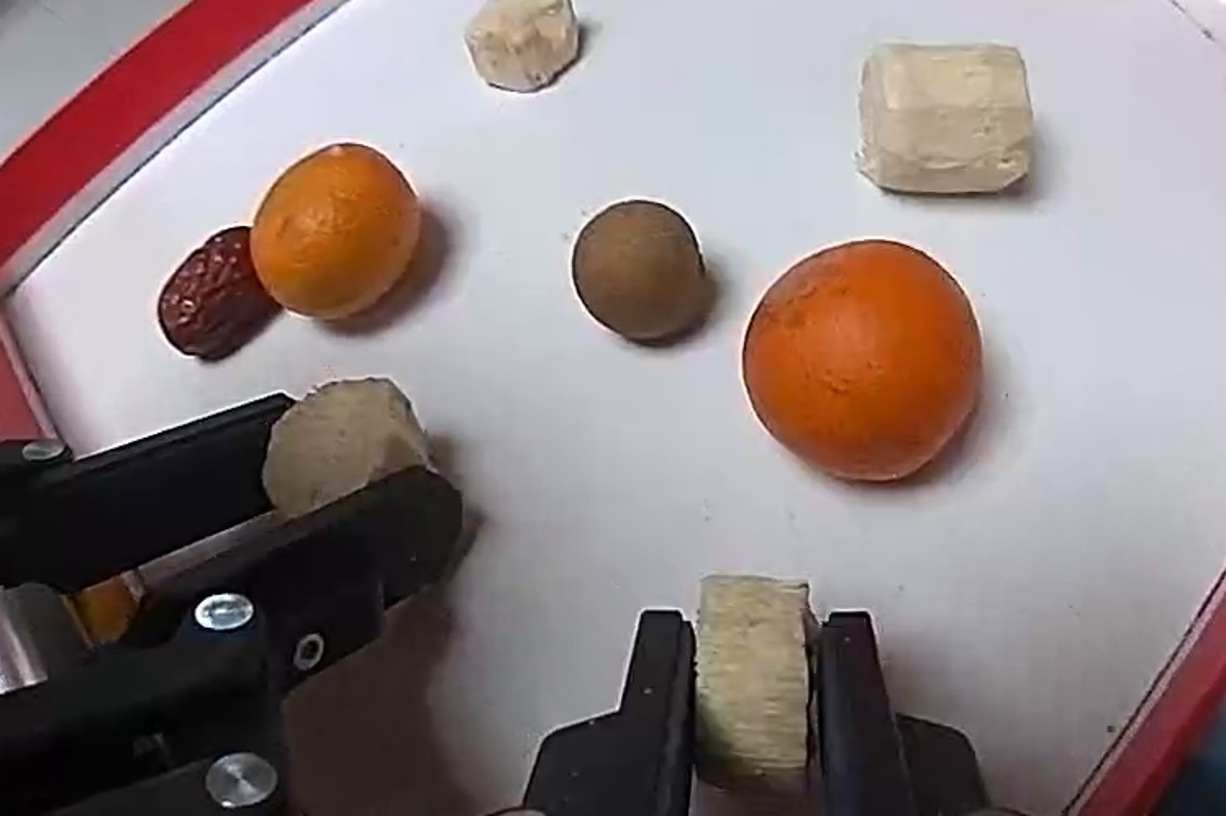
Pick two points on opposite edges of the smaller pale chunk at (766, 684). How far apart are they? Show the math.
Actual size ≈ 1.2 cm
Edge pixels: (697, 681), (810, 686)
Size in the image = √((810 - 697)² + (686 - 681)²) = 113 px
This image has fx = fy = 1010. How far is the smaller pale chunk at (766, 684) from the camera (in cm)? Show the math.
Depth = focal length · actual size / size in the image = 1010 · 1.2 / 113 = 10.7 cm
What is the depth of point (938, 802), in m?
0.09
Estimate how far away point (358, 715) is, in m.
0.14
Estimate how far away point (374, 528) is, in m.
0.13
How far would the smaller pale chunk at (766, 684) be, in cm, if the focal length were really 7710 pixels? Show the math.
Depth = focal length · actual size / size in the image = 7710 · 1.2 / 113 = 81.9 cm
